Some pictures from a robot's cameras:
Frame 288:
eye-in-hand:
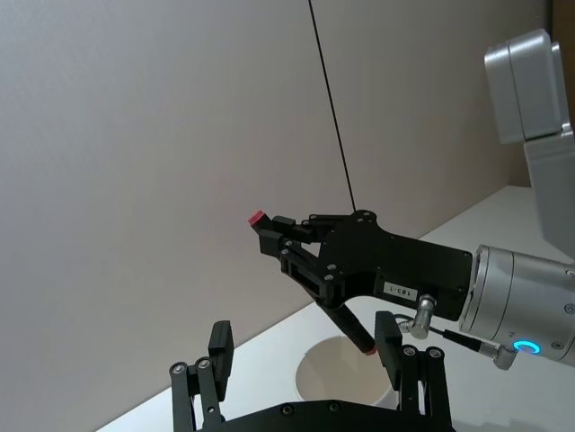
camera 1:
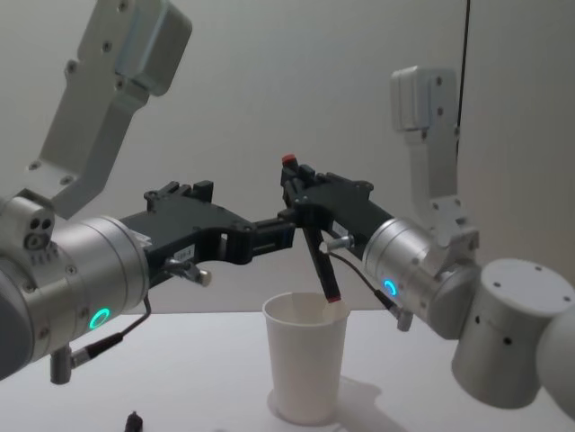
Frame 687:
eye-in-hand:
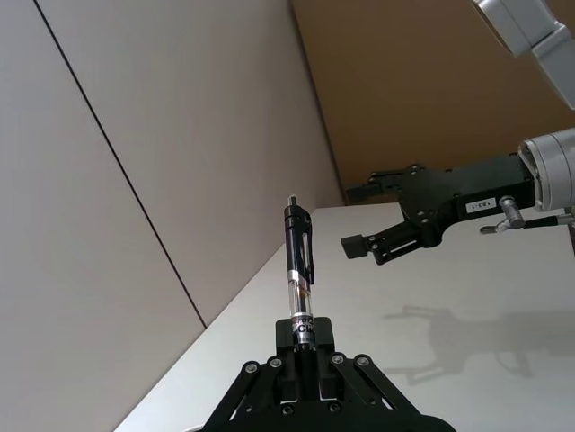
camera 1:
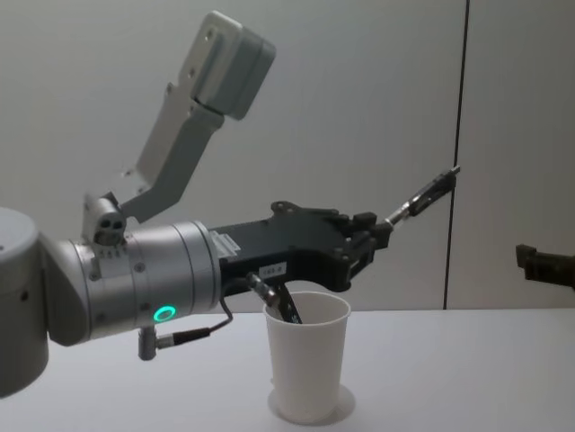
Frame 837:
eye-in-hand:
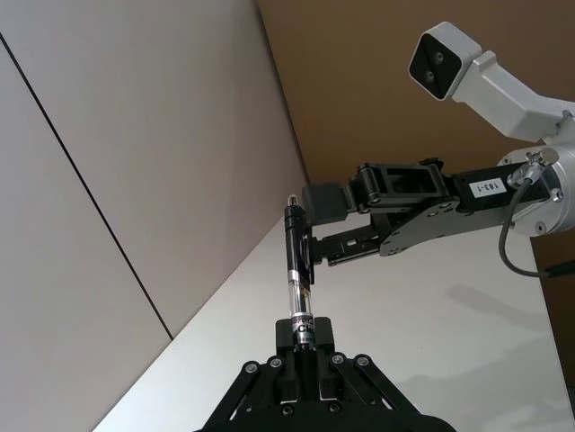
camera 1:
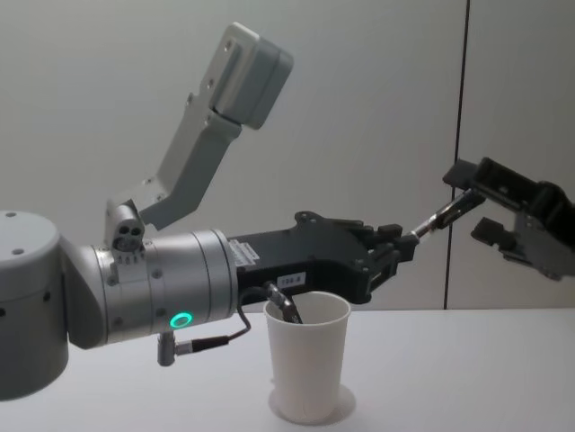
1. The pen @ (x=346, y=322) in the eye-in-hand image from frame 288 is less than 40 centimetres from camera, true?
Yes.
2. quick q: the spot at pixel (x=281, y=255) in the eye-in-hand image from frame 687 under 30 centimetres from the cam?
No.
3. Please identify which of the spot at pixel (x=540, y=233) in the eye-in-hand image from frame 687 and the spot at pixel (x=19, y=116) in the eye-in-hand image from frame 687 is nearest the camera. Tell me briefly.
That would be the spot at pixel (x=19, y=116) in the eye-in-hand image from frame 687.
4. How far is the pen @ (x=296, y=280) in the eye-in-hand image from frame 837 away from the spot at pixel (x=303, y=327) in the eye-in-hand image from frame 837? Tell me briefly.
It comes to 2.4 centimetres.
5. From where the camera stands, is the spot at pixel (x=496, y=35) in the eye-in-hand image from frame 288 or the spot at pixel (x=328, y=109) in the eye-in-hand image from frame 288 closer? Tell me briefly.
The spot at pixel (x=328, y=109) in the eye-in-hand image from frame 288, I think.
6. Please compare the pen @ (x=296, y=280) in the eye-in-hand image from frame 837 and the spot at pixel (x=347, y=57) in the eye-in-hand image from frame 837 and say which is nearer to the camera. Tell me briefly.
I'd say the pen @ (x=296, y=280) in the eye-in-hand image from frame 837.
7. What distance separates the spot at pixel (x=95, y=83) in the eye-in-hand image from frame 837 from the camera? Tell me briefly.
The spot at pixel (x=95, y=83) in the eye-in-hand image from frame 837 sits about 47.6 centimetres away.
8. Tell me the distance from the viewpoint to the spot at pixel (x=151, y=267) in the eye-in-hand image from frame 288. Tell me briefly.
Close to 45.1 centimetres.
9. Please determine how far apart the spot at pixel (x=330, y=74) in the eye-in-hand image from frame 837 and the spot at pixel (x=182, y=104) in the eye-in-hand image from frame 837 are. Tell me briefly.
Close to 33.7 centimetres.
